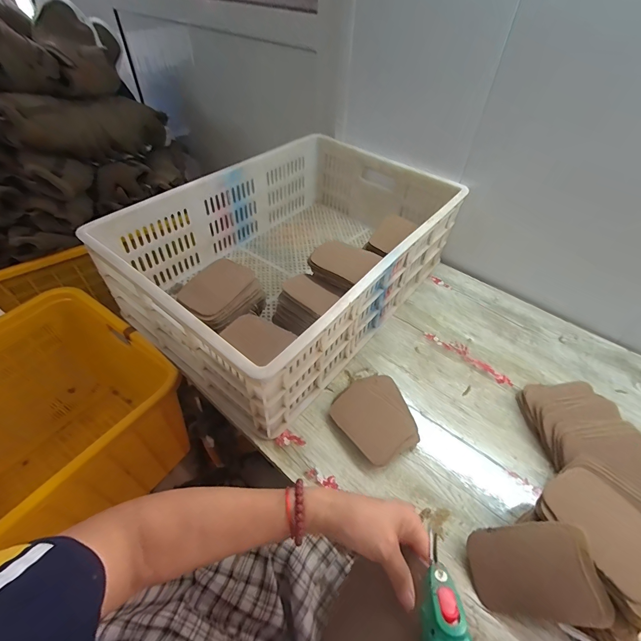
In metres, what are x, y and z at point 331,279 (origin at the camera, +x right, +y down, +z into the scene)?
(0.020, -0.074, 0.614)

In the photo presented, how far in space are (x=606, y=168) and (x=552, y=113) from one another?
0.14 metres

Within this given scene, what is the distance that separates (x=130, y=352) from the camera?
119.1cm

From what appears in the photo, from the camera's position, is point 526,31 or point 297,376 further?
point 526,31

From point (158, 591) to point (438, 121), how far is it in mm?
916

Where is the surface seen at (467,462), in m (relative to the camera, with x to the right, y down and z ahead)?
(0.218, 0.210, 0.506)

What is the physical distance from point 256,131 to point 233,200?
1.08 metres

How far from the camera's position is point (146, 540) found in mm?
310

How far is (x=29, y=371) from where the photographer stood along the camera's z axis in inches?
39.96

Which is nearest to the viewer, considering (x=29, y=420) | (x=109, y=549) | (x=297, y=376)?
(x=109, y=549)

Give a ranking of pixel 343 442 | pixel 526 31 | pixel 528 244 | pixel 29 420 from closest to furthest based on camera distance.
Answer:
pixel 343 442, pixel 526 31, pixel 528 244, pixel 29 420

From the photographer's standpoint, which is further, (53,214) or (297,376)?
(53,214)

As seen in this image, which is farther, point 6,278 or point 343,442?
point 6,278

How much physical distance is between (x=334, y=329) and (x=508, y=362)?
364 millimetres

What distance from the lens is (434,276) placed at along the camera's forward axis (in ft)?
2.63

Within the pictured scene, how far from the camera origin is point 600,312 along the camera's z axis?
0.70 m

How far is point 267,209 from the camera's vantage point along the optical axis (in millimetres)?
865

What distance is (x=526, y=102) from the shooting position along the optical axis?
0.65m

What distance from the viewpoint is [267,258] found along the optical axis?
81.0 cm

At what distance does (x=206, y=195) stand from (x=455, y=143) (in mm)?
522

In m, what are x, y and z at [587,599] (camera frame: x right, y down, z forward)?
(0.277, 0.289, 0.354)

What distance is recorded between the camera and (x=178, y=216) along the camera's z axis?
0.67 m
